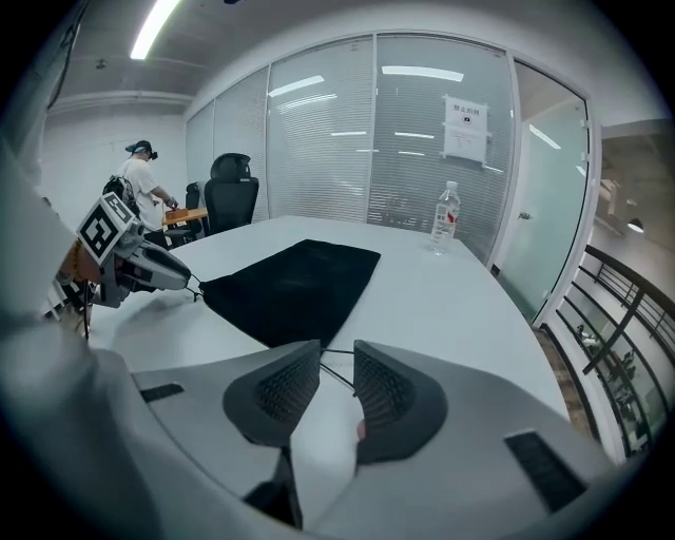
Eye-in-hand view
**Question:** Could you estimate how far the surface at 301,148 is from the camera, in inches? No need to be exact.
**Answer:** Close to 48 inches.

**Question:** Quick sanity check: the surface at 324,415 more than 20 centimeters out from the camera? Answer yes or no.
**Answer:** No.

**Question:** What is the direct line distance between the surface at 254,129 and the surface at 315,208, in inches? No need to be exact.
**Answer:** It comes to 46 inches.

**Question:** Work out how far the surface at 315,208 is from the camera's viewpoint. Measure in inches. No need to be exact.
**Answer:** It's roughly 55 inches from the lens.

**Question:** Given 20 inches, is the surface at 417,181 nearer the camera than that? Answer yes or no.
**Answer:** No.

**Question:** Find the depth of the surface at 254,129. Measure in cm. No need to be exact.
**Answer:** That's 126 centimeters.

